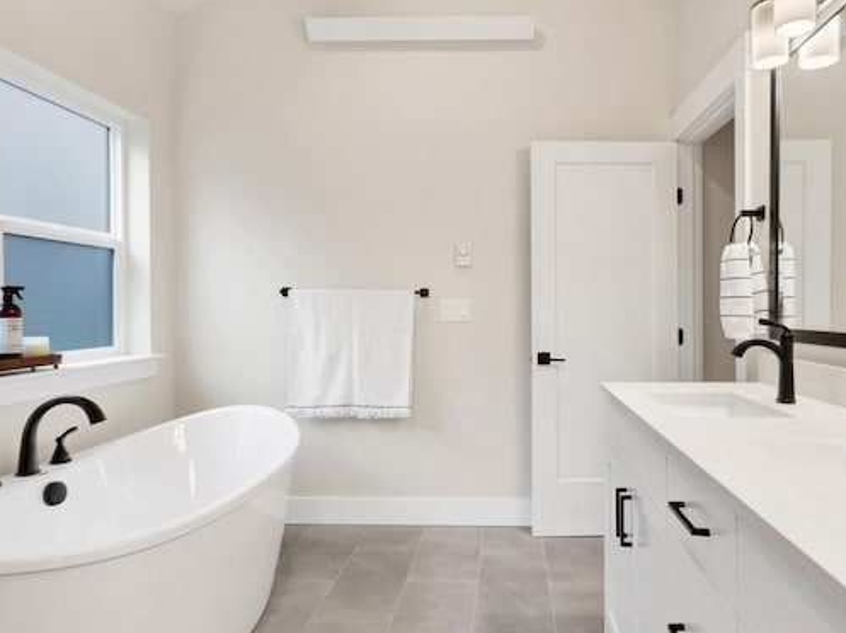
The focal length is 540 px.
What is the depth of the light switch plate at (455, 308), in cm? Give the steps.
Edges: (438, 310), (471, 310)
Physical span ≈ 18.1 cm
Span in pixels = 471 - 438 = 33 px
Distance from the camera = focal length × physical span / span in pixels = 540 × 18.1 / 33 = 296.2 cm
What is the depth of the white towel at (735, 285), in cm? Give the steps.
Edges: (734, 242), (738, 341)
Physical span ≈ 34.4 cm
Span in pixels = √((738 - 734)² + (341 - 242)²) = 99 px
Distance from the camera = focal length × physical span / span in pixels = 540 × 34.4 / 99 = 187.6 cm
